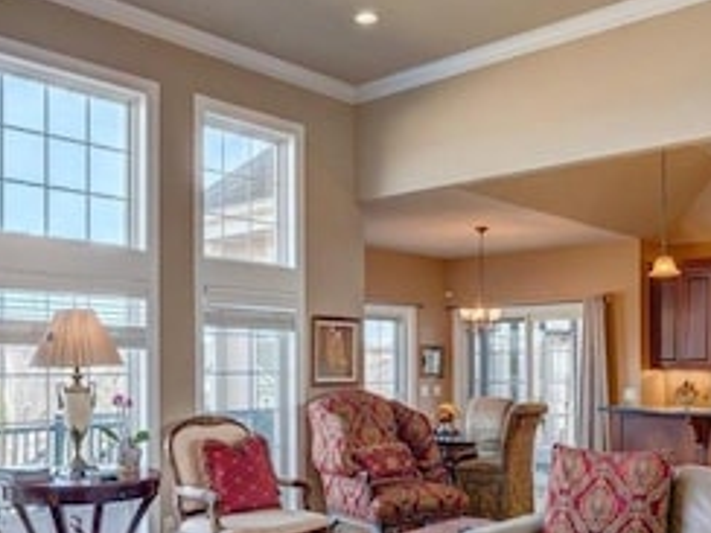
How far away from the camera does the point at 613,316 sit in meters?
9.45

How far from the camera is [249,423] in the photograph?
5.85m

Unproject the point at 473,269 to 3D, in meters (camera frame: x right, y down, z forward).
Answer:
(1.45, 0.09, 10.66)

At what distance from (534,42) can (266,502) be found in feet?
11.0

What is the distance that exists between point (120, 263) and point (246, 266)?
1002 mm

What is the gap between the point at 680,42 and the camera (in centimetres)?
502

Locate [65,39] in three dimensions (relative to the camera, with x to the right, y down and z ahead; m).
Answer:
(-1.67, -1.27, 4.99)

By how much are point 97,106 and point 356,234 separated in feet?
7.58

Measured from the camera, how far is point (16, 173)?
4.77 metres

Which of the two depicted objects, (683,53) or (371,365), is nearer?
(683,53)

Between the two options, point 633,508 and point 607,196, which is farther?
point 607,196

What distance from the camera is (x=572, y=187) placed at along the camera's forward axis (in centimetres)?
754

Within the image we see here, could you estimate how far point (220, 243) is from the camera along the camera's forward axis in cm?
578

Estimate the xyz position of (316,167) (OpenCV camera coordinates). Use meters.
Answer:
(-0.31, -0.70, 6.44)

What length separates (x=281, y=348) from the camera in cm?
612

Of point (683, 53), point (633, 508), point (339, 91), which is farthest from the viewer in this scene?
point (339, 91)

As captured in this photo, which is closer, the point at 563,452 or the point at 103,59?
the point at 563,452

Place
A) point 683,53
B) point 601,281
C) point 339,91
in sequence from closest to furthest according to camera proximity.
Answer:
point 683,53
point 339,91
point 601,281

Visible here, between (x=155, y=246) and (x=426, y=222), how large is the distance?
3223mm

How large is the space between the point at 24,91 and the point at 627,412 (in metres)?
5.27

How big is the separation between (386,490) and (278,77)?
9.86 feet

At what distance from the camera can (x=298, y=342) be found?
6.14 metres

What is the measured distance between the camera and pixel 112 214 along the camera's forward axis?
5.19 meters
